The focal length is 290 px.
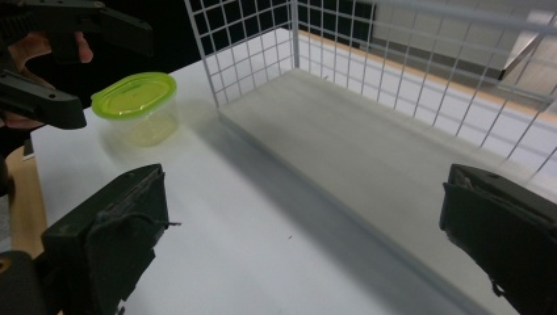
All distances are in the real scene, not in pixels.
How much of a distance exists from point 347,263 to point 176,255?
155mm

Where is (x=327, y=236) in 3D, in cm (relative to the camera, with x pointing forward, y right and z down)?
(26.0, 4.6, 7.2)

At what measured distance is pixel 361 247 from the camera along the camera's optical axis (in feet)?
0.817

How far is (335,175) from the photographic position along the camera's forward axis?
0.289 m

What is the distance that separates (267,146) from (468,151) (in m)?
0.211

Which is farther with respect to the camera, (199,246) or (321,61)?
(321,61)

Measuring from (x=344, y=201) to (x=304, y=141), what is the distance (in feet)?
0.309

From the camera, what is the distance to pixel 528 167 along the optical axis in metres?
0.267

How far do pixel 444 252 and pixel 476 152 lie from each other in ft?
0.412

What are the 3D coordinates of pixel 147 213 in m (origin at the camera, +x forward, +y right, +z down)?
(0.077, -0.035, 0.015)

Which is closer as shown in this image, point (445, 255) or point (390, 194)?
point (445, 255)

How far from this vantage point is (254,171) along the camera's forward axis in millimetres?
329

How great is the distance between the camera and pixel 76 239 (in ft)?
0.179

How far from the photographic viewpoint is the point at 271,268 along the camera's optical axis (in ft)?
0.806

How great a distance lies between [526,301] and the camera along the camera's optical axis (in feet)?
0.210

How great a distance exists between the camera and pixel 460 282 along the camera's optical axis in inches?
8.06

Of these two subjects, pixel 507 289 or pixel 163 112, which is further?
pixel 163 112

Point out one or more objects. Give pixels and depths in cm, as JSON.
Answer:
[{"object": "tub", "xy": [135, 106], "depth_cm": 34.6}]
